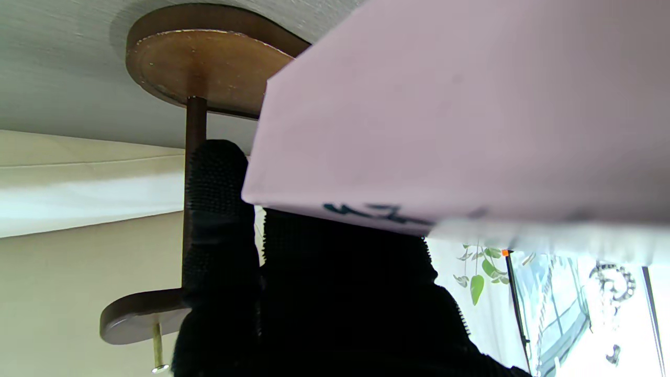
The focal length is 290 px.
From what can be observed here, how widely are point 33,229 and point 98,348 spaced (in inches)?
5.95

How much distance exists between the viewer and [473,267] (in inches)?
35.52

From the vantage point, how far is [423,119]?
63 millimetres

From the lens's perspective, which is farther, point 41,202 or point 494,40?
point 41,202

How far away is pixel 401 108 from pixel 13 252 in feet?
1.464

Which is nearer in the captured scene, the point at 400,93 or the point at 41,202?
the point at 400,93

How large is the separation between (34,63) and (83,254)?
0.783ft

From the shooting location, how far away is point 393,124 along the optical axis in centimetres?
6.8

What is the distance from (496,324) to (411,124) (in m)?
1.090

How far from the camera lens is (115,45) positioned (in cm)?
17.6

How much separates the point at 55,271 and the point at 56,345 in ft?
0.257

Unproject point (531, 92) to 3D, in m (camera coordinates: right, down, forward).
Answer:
(0.033, -0.016, 0.050)

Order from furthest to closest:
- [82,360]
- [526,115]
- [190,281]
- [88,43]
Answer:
1. [82,360]
2. [88,43]
3. [190,281]
4. [526,115]

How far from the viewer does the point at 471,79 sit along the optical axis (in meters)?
0.057

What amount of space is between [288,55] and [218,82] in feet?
0.221

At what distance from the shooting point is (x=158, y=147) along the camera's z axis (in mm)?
389

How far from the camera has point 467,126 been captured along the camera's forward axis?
5.6cm

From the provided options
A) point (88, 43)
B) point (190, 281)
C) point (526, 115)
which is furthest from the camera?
point (88, 43)

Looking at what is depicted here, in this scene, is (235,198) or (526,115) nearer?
(526,115)

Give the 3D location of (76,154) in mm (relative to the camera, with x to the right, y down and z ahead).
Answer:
(-321, -38, 342)

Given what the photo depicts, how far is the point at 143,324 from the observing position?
18.3cm

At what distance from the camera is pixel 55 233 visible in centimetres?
32.3

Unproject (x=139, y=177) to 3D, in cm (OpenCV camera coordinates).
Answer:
(-26.8, -1.1, 37.7)
